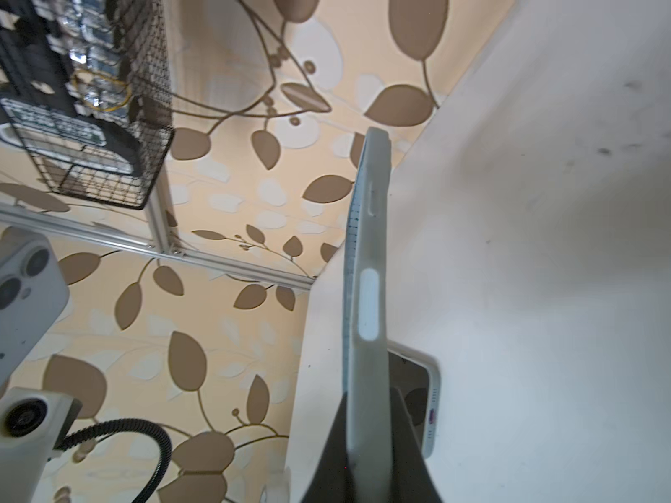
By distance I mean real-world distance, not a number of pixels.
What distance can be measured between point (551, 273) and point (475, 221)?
0.299 ft

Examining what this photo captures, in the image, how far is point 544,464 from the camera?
15.0 cm

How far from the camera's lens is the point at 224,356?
82.1 centimetres

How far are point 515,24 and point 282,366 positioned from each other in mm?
863

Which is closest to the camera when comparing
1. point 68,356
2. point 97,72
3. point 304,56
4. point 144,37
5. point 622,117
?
point 622,117

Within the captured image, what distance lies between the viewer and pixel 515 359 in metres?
0.18

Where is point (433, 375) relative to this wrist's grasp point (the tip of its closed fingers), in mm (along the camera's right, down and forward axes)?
(79, 57, 156)

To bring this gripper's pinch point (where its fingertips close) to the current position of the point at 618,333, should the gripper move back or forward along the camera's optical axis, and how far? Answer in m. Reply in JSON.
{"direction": "forward", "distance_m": 0.034}

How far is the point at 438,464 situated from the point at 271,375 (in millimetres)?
682

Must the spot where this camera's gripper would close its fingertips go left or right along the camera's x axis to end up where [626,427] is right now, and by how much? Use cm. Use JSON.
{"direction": "right", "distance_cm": 12.7}

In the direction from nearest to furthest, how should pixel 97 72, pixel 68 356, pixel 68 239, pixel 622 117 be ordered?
1. pixel 622 117
2. pixel 97 72
3. pixel 68 356
4. pixel 68 239

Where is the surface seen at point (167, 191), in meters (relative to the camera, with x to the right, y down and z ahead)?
(-0.358, -0.124, 0.662)

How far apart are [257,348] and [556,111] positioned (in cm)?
84.7

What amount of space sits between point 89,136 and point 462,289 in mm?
411

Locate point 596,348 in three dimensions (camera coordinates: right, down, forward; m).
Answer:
(0.142, 0.050, 0.137)

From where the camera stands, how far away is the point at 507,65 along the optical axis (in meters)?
0.26

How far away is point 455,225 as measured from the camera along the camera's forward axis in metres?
0.28

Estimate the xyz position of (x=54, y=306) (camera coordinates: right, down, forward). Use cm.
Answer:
(-16.3, 3.0, 18.9)

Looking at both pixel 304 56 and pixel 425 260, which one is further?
pixel 304 56

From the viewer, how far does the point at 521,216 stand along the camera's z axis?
202mm

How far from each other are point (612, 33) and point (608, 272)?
154mm

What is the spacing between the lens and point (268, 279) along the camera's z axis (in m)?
0.93

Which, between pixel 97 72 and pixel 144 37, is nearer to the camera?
pixel 97 72

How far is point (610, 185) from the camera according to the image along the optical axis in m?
0.15

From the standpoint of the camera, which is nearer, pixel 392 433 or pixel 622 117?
pixel 392 433

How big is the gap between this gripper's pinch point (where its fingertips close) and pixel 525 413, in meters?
0.14

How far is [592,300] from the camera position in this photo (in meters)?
0.14
